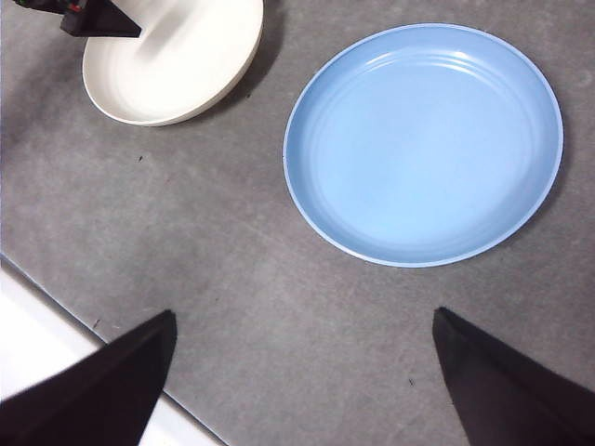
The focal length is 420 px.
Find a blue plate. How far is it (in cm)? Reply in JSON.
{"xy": [423, 139], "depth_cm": 33.0}
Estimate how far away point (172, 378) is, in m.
0.33
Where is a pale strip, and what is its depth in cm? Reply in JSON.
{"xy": [37, 334], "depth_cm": 37.6}
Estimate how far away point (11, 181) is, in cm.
44.9
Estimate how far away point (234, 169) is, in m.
0.38
